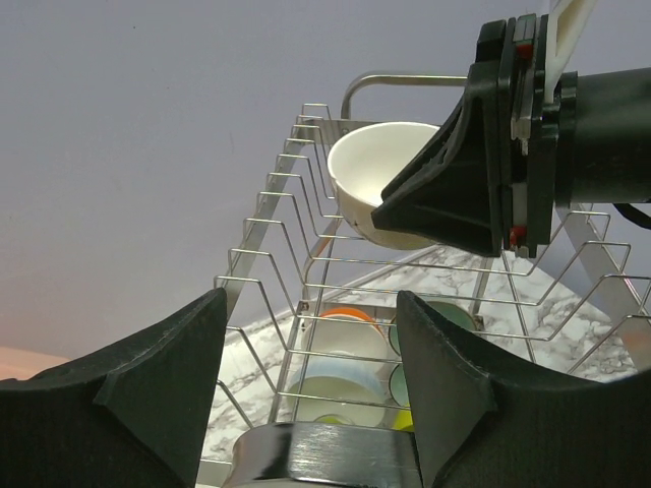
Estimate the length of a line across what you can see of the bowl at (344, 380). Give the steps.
Actual size ≈ 9.5 cm
Edges: (302, 388), (383, 395)
Size in the image = √((383 - 302)² + (395 - 388)²) = 81 px
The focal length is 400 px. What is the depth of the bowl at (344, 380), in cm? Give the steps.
Distance from the camera = focal length · actual size / size in the image = 400 · 9.5 / 81 = 46.9 cm
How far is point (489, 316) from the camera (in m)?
0.693
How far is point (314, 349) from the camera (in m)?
0.557
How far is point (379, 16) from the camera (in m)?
0.524
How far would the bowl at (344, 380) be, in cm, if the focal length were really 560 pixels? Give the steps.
Distance from the camera = focal length · actual size / size in the image = 560 · 9.5 / 81 = 65.7 cm
